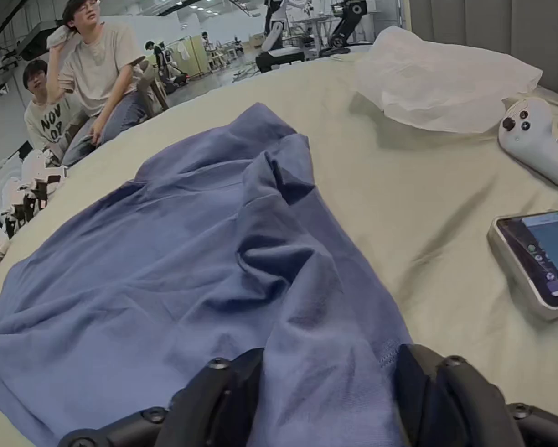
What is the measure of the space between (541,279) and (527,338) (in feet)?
0.10

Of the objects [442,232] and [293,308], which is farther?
[442,232]

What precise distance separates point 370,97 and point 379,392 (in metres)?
0.31

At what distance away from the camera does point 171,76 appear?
221.36 inches

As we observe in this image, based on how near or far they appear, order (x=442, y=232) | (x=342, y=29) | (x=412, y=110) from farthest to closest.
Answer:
1. (x=342, y=29)
2. (x=412, y=110)
3. (x=442, y=232)

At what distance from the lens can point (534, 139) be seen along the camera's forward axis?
14.0 cm

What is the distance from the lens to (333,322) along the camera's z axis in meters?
0.11

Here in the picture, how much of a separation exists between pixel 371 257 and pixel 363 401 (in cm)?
8.2

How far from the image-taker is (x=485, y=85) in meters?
0.20

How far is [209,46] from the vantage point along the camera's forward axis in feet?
17.63

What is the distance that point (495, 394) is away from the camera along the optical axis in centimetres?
4.6

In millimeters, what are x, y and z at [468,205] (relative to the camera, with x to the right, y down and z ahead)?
(129, -14, 144)

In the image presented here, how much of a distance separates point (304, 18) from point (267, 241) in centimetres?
424.9

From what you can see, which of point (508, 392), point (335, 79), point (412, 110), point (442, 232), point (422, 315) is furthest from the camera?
point (335, 79)

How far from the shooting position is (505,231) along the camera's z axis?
109mm

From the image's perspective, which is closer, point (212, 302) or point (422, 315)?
point (422, 315)

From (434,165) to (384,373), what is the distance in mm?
172

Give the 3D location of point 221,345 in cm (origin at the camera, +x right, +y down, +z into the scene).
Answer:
(-3.3, 6.2, 12.5)

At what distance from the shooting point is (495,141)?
0.19 meters

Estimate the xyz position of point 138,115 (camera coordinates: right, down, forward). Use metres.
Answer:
(-0.732, -0.532, 1.143)

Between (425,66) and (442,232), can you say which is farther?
(425,66)

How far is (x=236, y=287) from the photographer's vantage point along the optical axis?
142 millimetres

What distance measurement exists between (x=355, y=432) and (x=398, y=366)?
1.42 inches
